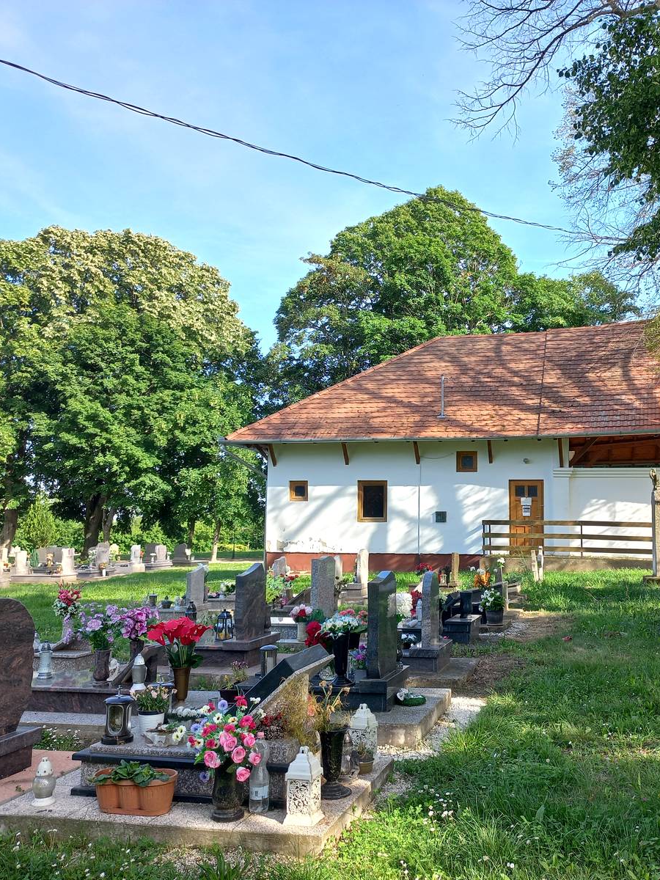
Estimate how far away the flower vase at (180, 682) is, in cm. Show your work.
Endpoints: (180, 667), (183, 701)
Real span ≈ 33.0 cm
Span in pixels = √((183 − 180)² + (701 − 667)²) = 34 px
Focal length ≈ 720 px
Depth = focal length × real span ÷ span in pixels = 720 × 33.0 ÷ 34 = 698.8 cm
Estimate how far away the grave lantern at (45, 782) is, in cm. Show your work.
Endpoints: (46, 756), (41, 807)
Real span ≈ 33.0 cm
Span in pixels = √((46 − 41)² + (807 − 756)²) = 51 px
Depth = focal length × real span ÷ span in pixels = 720 × 33.0 ÷ 51 = 465.9 cm
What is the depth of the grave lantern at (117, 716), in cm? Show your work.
Endpoints: (117, 693), (116, 744)
Real span ≈ 37.5 cm
Span in pixels = √((117 − 116)² + (744 − 693)²) = 51 px
Depth = focal length × real span ÷ span in pixels = 720 × 37.5 ÷ 51 = 529.4 cm
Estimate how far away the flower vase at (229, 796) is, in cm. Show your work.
Endpoints: (227, 764), (227, 822)
Real span ≈ 36.5 cm
Span in pixels = 822 − 764 = 58 px
Depth = focal length × real span ÷ span in pixels = 720 × 36.5 ÷ 58 = 453.1 cm
